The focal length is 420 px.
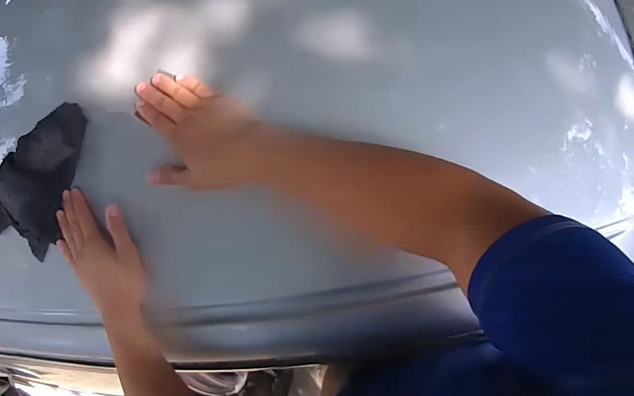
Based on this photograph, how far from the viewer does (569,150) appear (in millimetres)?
448

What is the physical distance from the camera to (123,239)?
1.490 ft

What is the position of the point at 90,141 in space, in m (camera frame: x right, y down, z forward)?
(-0.308, -0.071, 0.499)

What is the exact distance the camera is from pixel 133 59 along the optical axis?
0.50 metres

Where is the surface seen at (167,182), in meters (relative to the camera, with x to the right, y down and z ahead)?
(-0.169, -0.016, 0.449)

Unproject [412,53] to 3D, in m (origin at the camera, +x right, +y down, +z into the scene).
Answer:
(0.112, -0.166, 0.453)

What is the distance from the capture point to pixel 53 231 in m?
0.49

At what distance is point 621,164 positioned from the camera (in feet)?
1.47

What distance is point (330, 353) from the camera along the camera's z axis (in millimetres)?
495

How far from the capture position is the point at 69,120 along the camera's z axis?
1.647 ft

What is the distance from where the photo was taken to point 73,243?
469mm

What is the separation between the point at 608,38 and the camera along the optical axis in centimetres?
44.2
